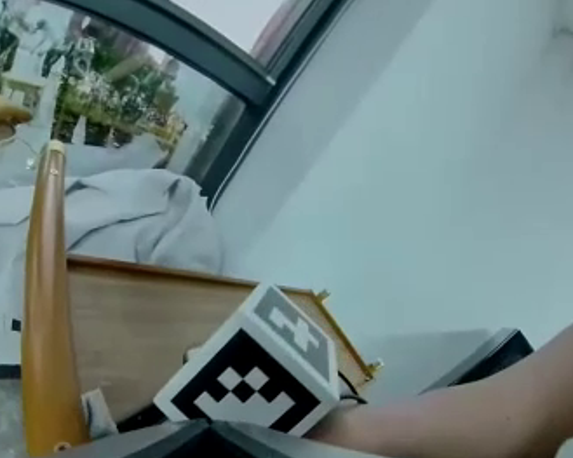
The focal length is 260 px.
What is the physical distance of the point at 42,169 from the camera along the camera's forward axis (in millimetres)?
179

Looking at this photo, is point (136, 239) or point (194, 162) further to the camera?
point (194, 162)

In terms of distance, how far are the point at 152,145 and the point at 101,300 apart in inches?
31.51

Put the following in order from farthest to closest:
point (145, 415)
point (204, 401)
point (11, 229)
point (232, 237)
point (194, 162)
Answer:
point (194, 162) > point (232, 237) > point (11, 229) > point (145, 415) > point (204, 401)

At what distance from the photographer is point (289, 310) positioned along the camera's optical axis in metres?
0.153

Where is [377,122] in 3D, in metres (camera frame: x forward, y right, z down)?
(0.675, 0.227, -0.262)

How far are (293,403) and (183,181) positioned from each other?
64.2cm

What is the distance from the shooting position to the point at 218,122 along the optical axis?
0.914m

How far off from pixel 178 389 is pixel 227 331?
0.037 metres

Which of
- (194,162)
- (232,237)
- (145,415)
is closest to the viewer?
(145,415)

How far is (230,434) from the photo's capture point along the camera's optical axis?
0.244 feet

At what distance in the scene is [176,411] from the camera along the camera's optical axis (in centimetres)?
9.4

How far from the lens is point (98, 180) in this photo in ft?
1.928

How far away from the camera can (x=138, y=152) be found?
0.841 metres

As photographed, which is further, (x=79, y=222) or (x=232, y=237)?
(x=232, y=237)

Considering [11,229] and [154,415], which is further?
[11,229]

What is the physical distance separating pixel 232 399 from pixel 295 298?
555 mm

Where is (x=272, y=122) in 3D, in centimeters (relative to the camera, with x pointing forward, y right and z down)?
(79.8, -3.1, -31.4)

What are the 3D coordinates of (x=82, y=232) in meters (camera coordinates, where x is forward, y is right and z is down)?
(0.467, -0.436, -0.014)

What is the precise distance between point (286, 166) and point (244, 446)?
0.710 metres

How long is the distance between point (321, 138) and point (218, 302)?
0.486 meters

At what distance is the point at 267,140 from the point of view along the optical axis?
0.795m

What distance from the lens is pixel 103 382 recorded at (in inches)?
7.16
